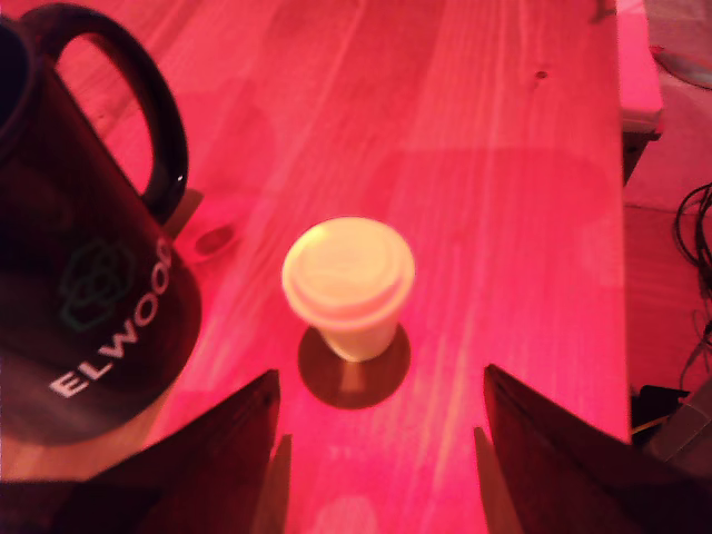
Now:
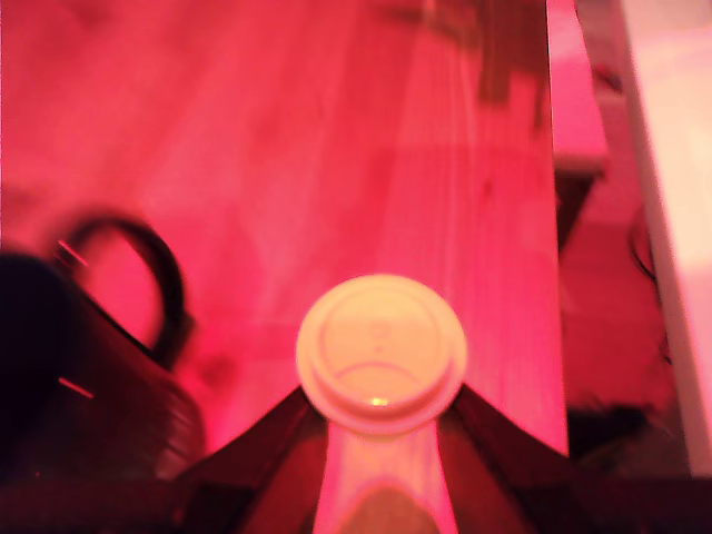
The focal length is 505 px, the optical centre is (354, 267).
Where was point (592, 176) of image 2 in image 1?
[645, 138]
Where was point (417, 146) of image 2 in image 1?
[461, 31]
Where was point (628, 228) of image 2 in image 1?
[674, 212]
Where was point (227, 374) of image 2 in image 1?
[230, 247]
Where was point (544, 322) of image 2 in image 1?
[600, 210]
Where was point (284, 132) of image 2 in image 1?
[312, 16]
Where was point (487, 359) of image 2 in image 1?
[529, 246]
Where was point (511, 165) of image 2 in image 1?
[568, 51]
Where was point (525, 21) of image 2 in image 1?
out of view
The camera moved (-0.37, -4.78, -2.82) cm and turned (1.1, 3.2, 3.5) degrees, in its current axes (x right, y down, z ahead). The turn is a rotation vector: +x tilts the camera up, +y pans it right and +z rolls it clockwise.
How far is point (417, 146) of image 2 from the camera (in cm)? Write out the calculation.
In image 1: (461, 31)
Lens distortion: small
With the camera's turn undone = (461, 31) rotated by (-1.1, -3.2, -3.5) degrees = (417, 40)
Disparity in y = 40 − 146 = -106 px
Pixels from centre = 40 − 267 = -227 px
Depth = (focal length × move down − pixels from centre × move ahead) ÷ disparity = (505 × (-4.78) − (-227) × (-2.82)) ÷ (-106) = (-2413.9 − 640.14) ÷ (-106) = -3054.04 ÷ (-106) = 28.8 cm
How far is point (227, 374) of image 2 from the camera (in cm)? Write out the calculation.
In image 1: (230, 247)
Lens distortion: small
With the camera's turn undone = (230, 247) rotated by (-1.1, -3.2, -3.5) degrees = (199, 265)
Disparity in y = 265 − 374 = -109 px
Pixels from centre = 265 − 267 = -2 px
Depth = (focal length × move down − pixels from centre × move ahead) ÷ disparity = (505 × (-4.78) − (-2) × (-2.82)) ÷ (-109) = (-2413.9 − 5.64) ÷ (-109) = -2419.54 ÷ (-109) = 22.2 cm
